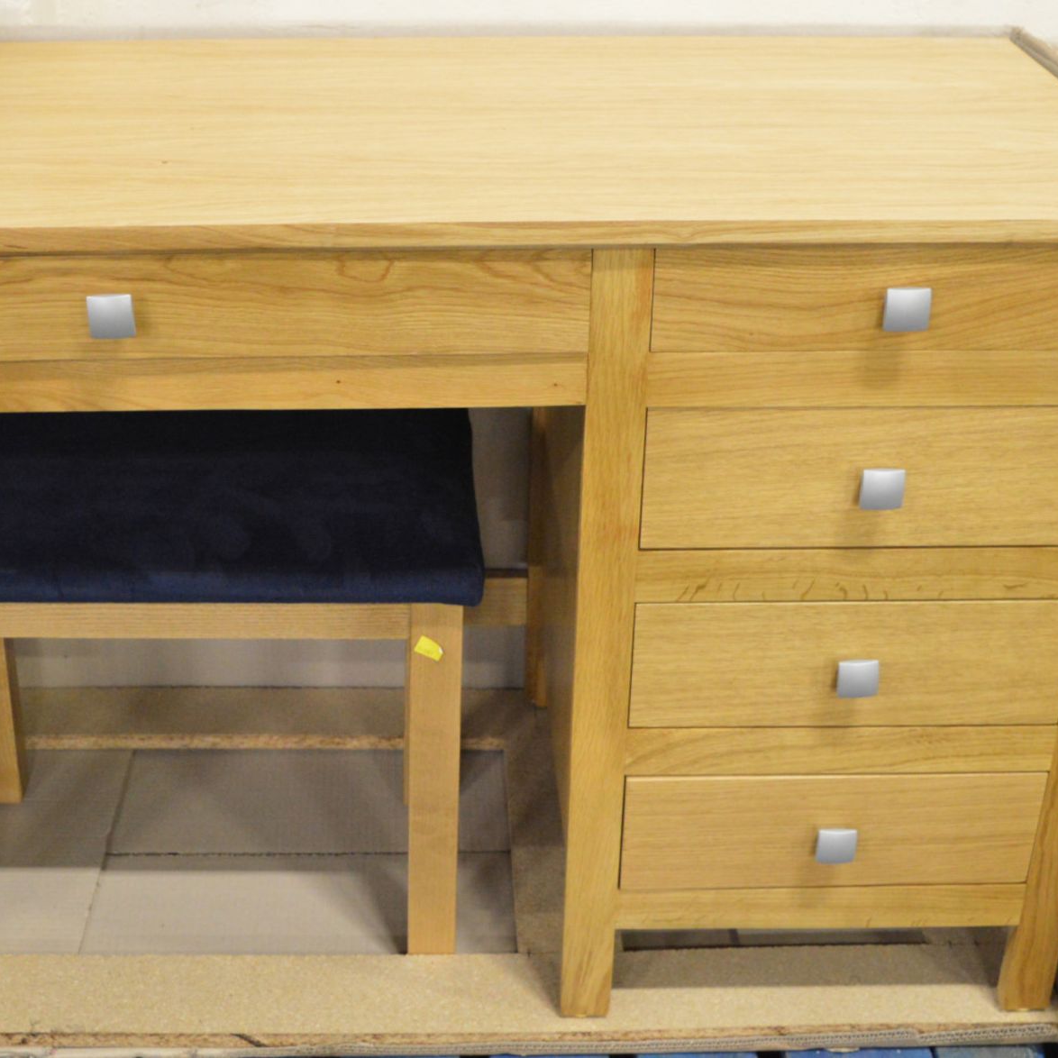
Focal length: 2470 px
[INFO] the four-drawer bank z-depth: 2.0 m
